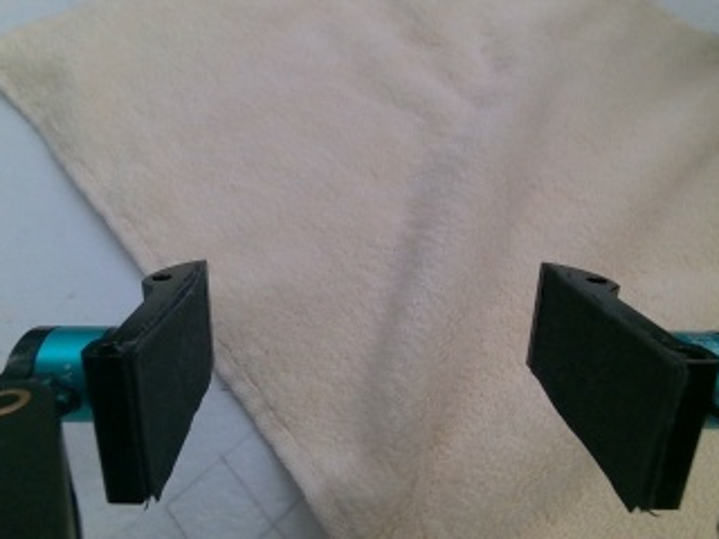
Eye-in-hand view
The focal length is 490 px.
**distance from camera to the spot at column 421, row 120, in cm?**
Somewhere near 23.4 cm.

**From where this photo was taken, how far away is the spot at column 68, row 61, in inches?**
It's about 8.5 in away.

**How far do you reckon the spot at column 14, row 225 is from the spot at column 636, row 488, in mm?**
Just about 197 mm.

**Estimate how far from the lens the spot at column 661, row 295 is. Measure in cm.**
Looks like 20.0 cm.

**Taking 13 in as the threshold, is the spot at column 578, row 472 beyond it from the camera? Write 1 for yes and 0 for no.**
0

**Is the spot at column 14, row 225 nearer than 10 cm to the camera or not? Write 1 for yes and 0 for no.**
0

